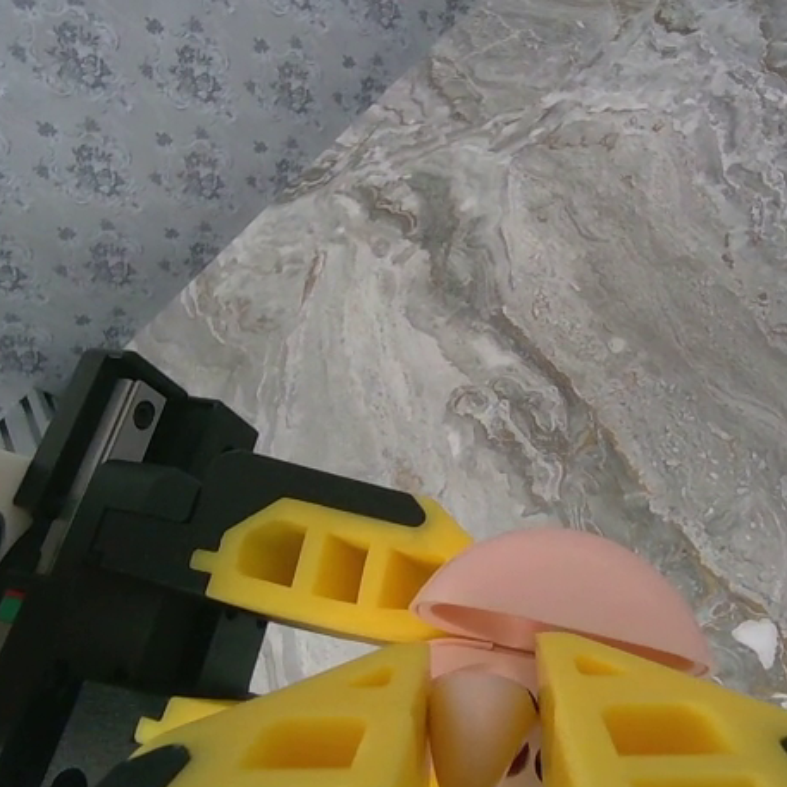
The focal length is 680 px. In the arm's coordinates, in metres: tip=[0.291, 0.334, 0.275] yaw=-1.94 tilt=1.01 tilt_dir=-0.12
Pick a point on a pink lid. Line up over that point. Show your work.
Pink lid: at (520, 584)
Spot straight below the gripper: (483, 668)
Offset right in the picture ≈ 0.005 m
Offset up in the picture ≈ 0.012 m
Picture right, in the arm's axes = (cos(yaw), sin(yaw)) = (cos(-1.94), sin(-1.94)) = (-0.361, -0.933)
Picture up, in the arm's axes = (-sin(yaw), cos(yaw)) = (0.933, -0.361)
Move = offset right × picture right + offset up × picture up = 0.005 × (-0.361, -0.933) + 0.012 × (0.933, -0.361) = (0.009, -0.009) m
Target = tip + move = (0.291, 0.334) + (0.009, -0.009) = (0.300, 0.325) m
Distance to move = √(0.009² + (-0.009)²) = 0.013 m
Lined up to begin with (within 0.02 m)? 0.013 < 0.02, so yes
